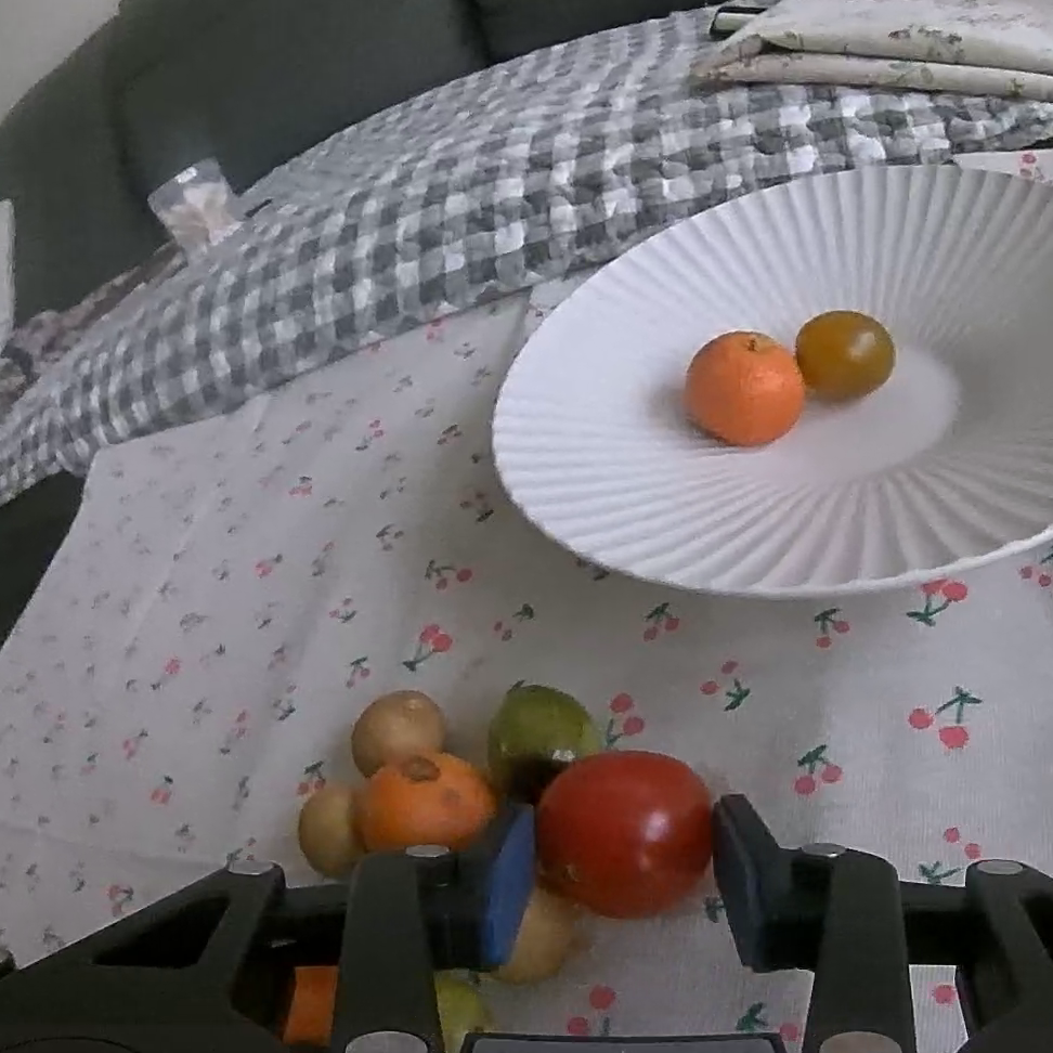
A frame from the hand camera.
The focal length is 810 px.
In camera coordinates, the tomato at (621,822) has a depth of 13.4cm.
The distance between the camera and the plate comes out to 21.2cm.
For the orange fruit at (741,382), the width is 3.6cm.
